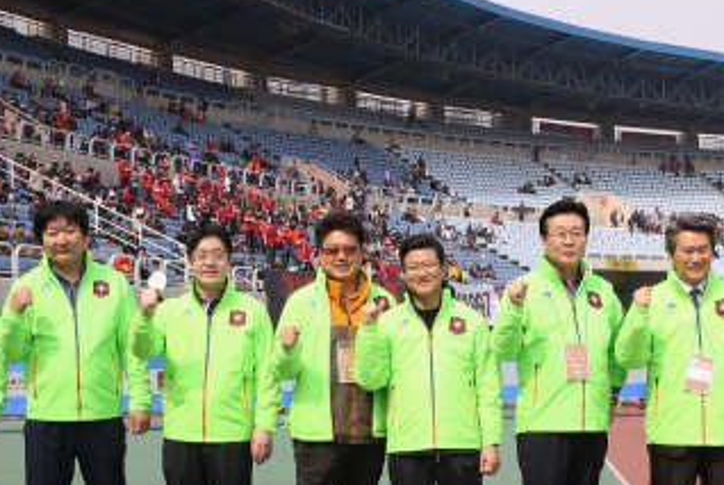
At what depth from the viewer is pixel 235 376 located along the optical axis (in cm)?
521

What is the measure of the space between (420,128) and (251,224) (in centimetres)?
2200

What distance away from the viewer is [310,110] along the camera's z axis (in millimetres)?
45243

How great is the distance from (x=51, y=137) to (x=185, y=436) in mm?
25476

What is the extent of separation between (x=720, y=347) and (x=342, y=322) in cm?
176

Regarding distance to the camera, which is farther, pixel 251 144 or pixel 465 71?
pixel 465 71

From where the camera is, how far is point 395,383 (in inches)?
201

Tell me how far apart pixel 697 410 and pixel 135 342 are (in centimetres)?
263

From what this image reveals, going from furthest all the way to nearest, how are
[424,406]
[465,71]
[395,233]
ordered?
[465,71]
[395,233]
[424,406]

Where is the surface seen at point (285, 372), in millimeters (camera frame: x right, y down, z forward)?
(-350, 596, 5041)

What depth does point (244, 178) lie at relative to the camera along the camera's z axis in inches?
1323

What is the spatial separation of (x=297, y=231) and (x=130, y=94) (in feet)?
38.1

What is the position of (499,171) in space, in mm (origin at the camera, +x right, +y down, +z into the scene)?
(5882, -3002, 48346)

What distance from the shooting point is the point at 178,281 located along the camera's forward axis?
71.1ft

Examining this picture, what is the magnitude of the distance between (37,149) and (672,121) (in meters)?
37.4

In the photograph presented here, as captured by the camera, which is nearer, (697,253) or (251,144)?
(697,253)

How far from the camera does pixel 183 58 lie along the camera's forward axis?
4251cm

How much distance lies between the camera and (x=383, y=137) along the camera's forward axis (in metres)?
46.6

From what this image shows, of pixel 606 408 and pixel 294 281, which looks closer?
pixel 606 408

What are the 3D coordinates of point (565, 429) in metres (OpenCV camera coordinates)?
(0.94, 0.86, 5.12)

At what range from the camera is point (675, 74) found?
50582 mm

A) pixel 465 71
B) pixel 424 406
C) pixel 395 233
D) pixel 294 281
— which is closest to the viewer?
pixel 424 406

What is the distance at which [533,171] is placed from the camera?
163 feet
